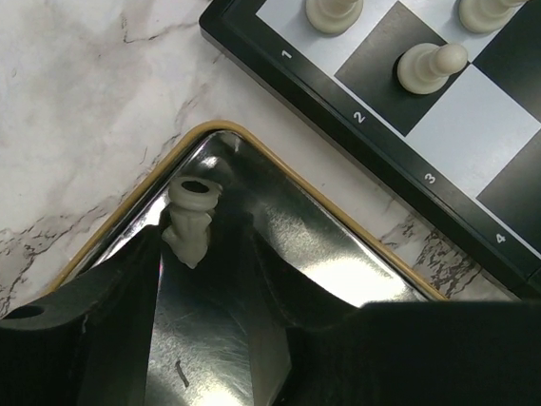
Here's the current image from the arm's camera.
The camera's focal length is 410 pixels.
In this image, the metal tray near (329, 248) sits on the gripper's right.
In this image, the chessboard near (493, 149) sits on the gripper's right.
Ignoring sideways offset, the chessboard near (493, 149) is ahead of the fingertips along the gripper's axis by 1.3 centimeters.
